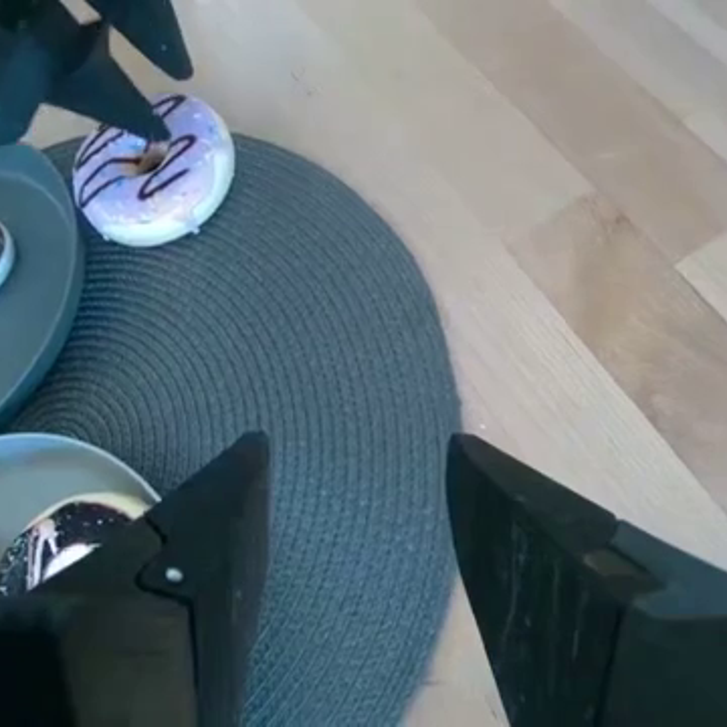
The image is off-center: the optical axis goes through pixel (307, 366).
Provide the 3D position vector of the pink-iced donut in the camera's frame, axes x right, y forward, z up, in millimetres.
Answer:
(-74, 306, 77)
